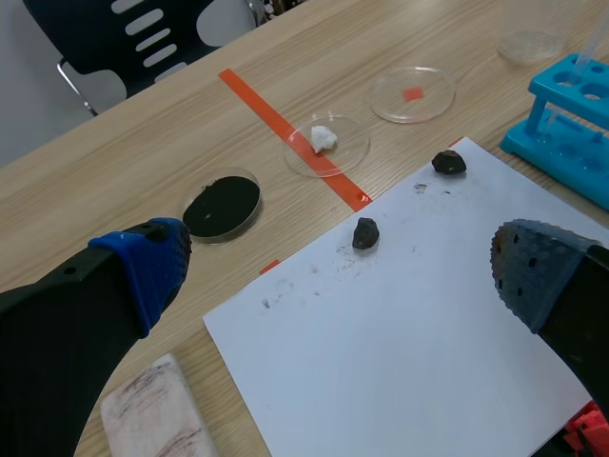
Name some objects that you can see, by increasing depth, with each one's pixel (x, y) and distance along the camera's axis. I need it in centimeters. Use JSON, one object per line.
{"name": "white paper sheet", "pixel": [390, 333], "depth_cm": 27.6}
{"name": "blue test tube rack", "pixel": [576, 154], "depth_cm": 30.8}
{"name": "dark rock", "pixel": [366, 233], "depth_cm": 31.2}
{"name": "dark rock", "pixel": [448, 162], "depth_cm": 33.3}
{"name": "orange tape strip", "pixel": [341, 185], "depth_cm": 36.5}
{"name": "black powder", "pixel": [222, 206], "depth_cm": 37.8}
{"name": "petri dish", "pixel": [223, 204], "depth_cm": 37.9}
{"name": "clear plastic cup", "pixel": [532, 30], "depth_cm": 38.1}
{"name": "white cotton ball", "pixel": [323, 137], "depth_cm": 38.7}
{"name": "petri dish", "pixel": [353, 145], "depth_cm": 39.2}
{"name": "petri dish", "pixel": [519, 46], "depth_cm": 39.5}
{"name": "petri dish", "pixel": [405, 94], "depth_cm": 41.8}
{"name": "black chair", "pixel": [91, 36], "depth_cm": 90.9}

